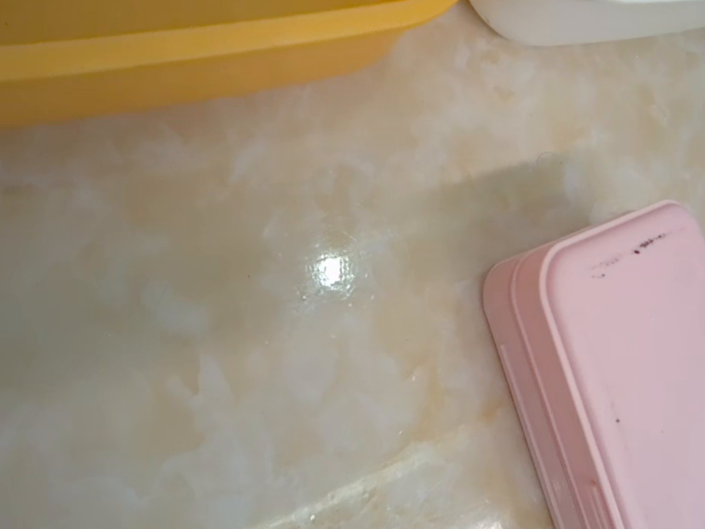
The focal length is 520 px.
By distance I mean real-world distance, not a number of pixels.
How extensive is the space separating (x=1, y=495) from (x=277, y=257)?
0.118 metres

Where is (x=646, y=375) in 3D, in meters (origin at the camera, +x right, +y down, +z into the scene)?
(0.115, 0.041, 0.184)

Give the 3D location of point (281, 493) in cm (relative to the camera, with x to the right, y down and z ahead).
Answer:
(-2.6, 8.5, 20.8)

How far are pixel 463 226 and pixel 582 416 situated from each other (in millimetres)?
98

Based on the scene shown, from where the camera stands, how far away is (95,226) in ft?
0.681

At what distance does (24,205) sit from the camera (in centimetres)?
20.4

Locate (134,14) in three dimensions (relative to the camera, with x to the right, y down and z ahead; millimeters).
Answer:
(-80, -89, 218)

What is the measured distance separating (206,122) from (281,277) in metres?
0.064

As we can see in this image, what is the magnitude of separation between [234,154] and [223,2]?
2.30 inches

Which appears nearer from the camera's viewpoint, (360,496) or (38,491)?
(38,491)

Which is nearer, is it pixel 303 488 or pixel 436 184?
pixel 303 488

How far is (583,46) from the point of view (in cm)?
27.1

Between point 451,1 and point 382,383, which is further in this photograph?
point 382,383

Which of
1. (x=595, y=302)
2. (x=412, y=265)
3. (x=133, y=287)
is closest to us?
(x=595, y=302)

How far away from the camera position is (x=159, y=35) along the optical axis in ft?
0.488

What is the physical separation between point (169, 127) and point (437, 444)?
0.165m

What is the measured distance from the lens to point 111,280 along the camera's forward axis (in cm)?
20.6

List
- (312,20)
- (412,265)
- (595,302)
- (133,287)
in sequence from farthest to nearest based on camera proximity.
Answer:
(412,265) > (133,287) > (595,302) > (312,20)

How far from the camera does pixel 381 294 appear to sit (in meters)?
0.228

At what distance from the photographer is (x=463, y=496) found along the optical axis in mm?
224

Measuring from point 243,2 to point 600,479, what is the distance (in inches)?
8.96

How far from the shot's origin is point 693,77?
11.31 inches

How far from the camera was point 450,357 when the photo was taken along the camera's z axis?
0.231 m
